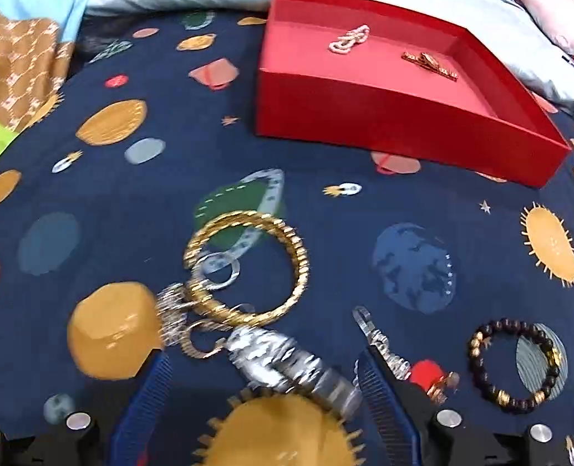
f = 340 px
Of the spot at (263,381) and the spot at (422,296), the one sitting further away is the spot at (422,296).
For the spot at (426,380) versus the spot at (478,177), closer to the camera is the spot at (426,380).
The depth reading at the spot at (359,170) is eight inches.
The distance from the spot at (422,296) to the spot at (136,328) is six inches.
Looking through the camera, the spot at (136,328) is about five inches away.
